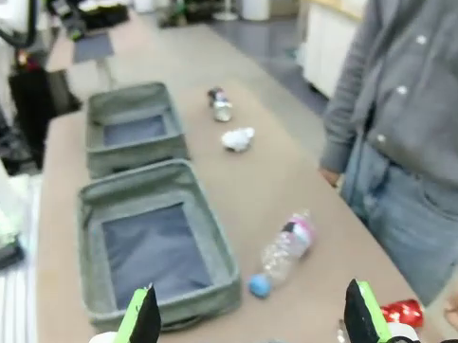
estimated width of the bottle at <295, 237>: 5.2 cm
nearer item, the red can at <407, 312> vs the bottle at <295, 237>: the red can
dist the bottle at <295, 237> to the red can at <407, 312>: 20.8 cm
